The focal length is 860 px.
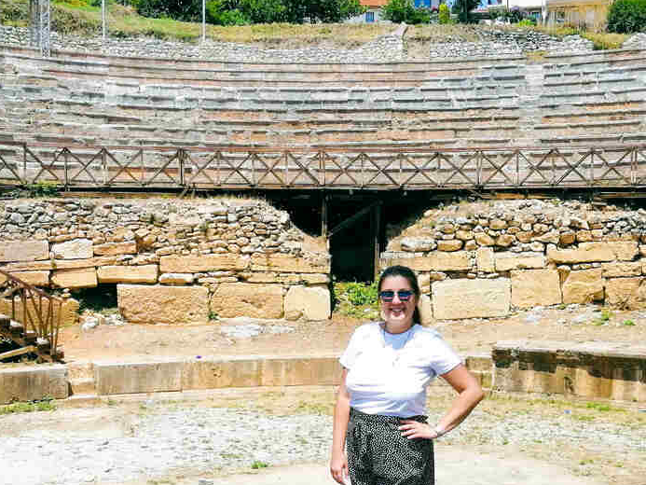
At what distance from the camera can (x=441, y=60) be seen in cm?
2765

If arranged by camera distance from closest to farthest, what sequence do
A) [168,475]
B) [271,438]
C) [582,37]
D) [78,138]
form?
1. [168,475]
2. [271,438]
3. [78,138]
4. [582,37]

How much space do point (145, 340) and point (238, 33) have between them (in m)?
21.5

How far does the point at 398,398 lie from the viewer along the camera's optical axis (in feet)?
11.0

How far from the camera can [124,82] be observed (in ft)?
75.7

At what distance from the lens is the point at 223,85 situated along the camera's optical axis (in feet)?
76.2

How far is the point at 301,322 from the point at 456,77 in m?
11.1

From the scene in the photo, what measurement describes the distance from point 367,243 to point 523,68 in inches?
329

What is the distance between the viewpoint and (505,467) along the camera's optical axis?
22.5ft

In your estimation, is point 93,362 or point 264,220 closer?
point 93,362

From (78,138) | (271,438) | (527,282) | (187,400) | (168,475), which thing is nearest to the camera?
(168,475)

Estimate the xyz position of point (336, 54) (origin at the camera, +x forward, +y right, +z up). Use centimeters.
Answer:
(3129, 53, 675)

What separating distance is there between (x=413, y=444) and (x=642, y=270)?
13.1 metres

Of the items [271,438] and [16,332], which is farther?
[16,332]

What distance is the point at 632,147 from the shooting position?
16011 mm

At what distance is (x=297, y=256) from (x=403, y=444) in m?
12.6

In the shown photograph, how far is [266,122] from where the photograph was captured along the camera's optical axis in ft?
67.0

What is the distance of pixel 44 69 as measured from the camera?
2330 centimetres

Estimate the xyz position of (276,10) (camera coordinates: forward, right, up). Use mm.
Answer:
(43121, -2268, 11407)

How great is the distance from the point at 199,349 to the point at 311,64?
13516 millimetres

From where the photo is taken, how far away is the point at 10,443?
26.9 ft

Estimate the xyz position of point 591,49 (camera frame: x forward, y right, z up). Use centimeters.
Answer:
(3050, 956, 684)

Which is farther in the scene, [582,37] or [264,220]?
[582,37]
